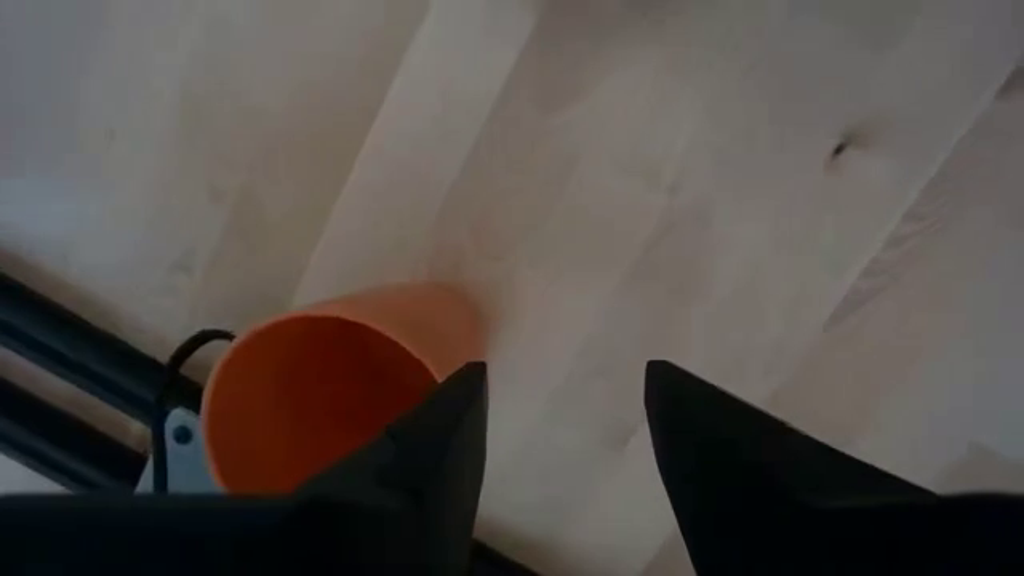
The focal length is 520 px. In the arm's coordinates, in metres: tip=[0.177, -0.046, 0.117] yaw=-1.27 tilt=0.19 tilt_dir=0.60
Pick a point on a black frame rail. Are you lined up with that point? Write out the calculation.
Black frame rail: pixel (63, 344)
Spot straight below the gripper: (555, 286)
Error right in the image ~ -0.245 m
Error up in the image ~ -0.031 m
Image right, in the arm's axes = (cos(yaw), sin(yaw)) = (cos(-1.27), sin(-1.27)) = (0.296, -0.955)
Image up, in the arm's axes = (-sin(yaw), cos(yaw)) = (0.955, 0.296)
Move = error right * image right + error up * image up = -0.245 * (0.296, -0.955) + (-0.031) * (0.955, 0.296) = (-0.102, 0.225) m
Goal = tip + move = (0.177, -0.046) + (-0.102, 0.225) = (0.075, 0.179) m
Distance to move = sqrt((-0.102)**2 + 0.225**2) = 0.247 m
Lined up (within 0.02 m)? 0.247 >= 0.02, so no
